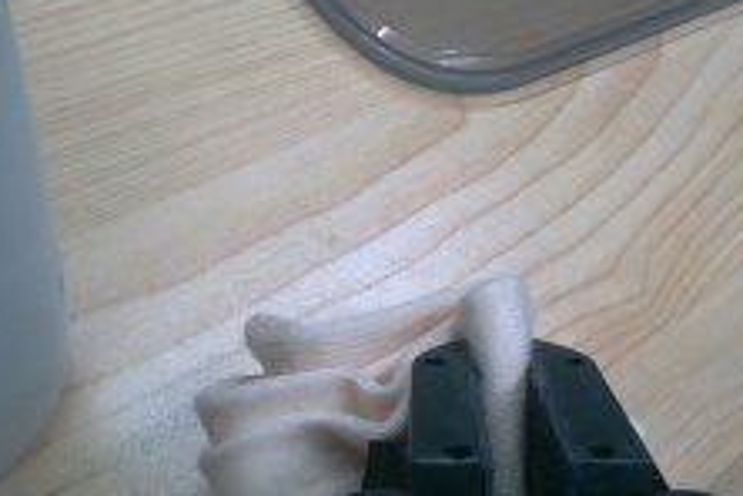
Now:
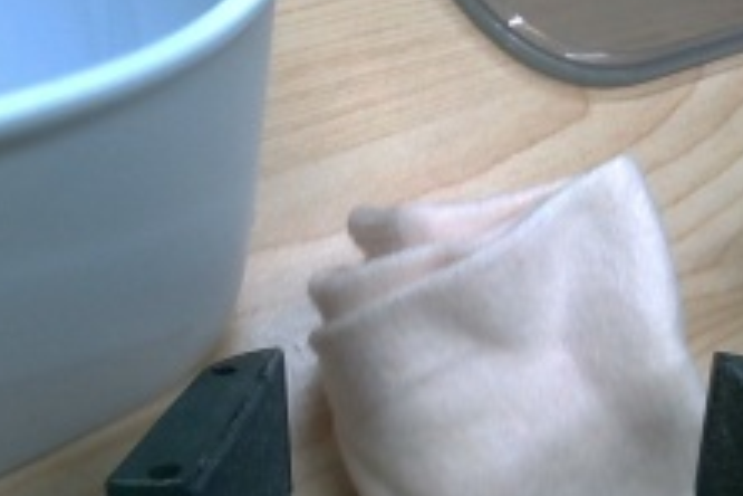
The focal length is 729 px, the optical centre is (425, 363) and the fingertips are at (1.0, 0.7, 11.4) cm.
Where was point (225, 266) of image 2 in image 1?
[33, 343]
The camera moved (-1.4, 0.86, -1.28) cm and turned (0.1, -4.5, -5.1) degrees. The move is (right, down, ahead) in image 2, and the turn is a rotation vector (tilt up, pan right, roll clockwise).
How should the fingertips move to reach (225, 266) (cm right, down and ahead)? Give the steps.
Same point in image 1: (33, 343)
Lens distortion: small
Corrected for the turn = (33, 343) rotated by (-0.1, 4.5, 5.1) degrees = (107, 314)
Parallax in x = 107 − 225 = -118 px
Pixels from centre = 107 − 425 = -318 px
Depth = (focal length × move right − pixels from centre × move ahead) ÷ parallax = (729 × (-1.4) − (-318) × (-1.28)) ÷ (-118) = (-1020.6 − 407.04) ÷ (-118) = -1427.64 ÷ (-118) = 12.1 cm
Right of the camera = (x − centre x) × depth ÷ focal length = (225 − 425) × 12.1 ÷ 729 = -3.3 cm
Down from the camera = (y − centre y) × depth ÷ focal length = (266 − 363) × 12.1 ÷ 729 = -1.6 cm
Offset = (right, down, depth) − fingertips = (-3.3, -1.6, 12.1) − (1.0, 0.7, 11.4) = (-4.3, -2.3, 0.7) cm
Between the fingers? no
